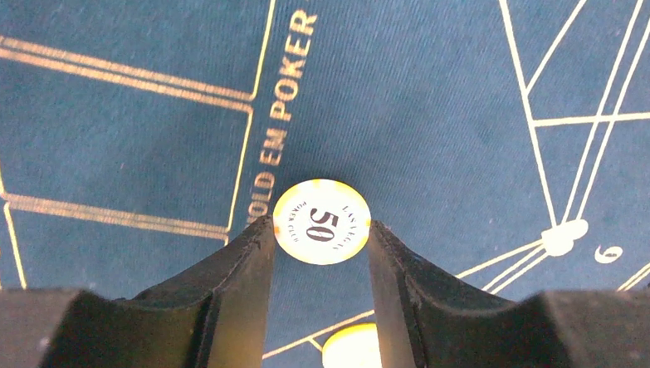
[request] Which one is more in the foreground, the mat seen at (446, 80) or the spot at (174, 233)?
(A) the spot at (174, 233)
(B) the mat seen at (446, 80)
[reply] B
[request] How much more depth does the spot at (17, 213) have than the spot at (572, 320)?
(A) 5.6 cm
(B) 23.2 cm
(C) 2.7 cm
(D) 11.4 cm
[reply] D
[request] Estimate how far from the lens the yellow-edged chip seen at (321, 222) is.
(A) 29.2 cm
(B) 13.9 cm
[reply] B
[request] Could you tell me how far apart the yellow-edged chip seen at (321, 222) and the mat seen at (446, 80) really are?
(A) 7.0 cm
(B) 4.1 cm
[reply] A
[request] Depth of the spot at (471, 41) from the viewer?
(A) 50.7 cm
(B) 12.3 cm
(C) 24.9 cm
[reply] B
